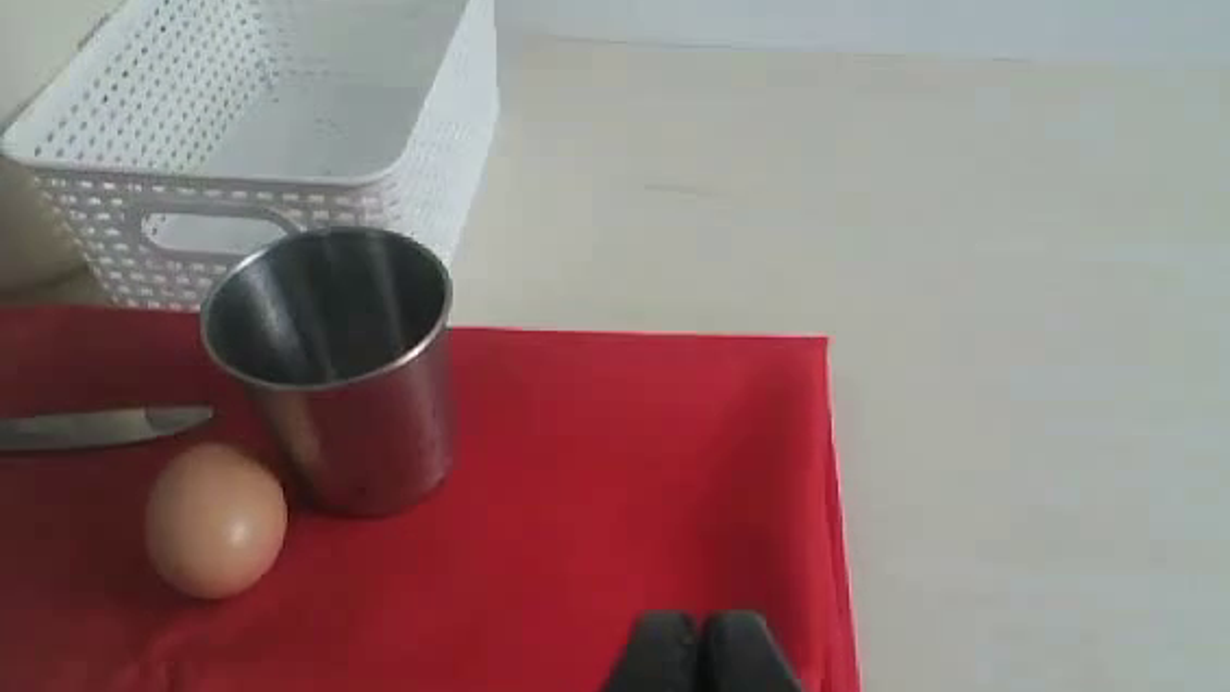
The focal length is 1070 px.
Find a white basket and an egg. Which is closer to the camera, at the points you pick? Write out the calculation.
White basket: pixel (273, 90), depth ~ 57.1 cm
Egg: pixel (214, 525), depth ~ 33.8 cm
Comparison: 33.8 < 57.1
Closer to the camera: egg
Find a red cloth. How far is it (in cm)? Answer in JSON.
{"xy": [547, 545], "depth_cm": 37.4}
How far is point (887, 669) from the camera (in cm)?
35.1
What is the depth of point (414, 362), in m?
0.330
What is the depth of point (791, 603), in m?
0.351
